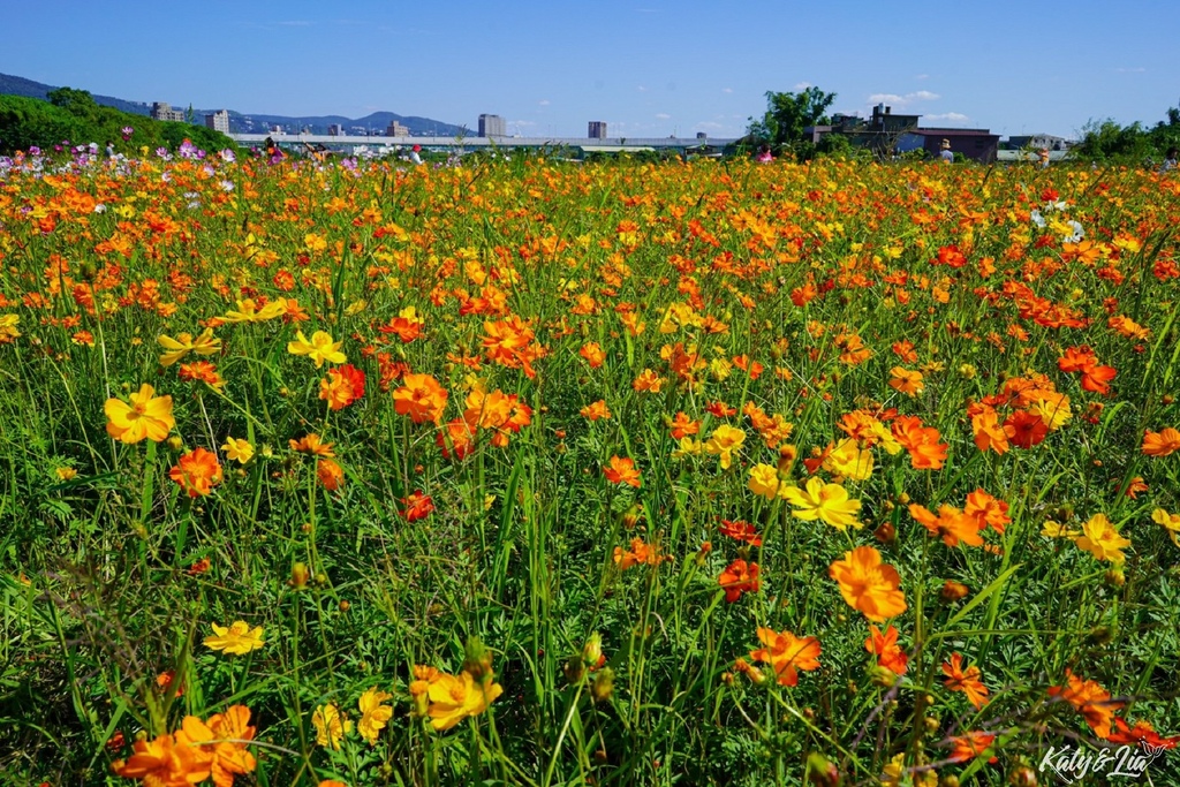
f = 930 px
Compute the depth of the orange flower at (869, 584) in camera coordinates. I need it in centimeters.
About 61.6 cm from the camera.

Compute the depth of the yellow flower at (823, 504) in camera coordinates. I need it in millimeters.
Around 635 mm.

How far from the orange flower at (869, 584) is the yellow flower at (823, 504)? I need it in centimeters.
It's about 6.0 cm.

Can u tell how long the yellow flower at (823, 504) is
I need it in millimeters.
About 61 mm, I think.

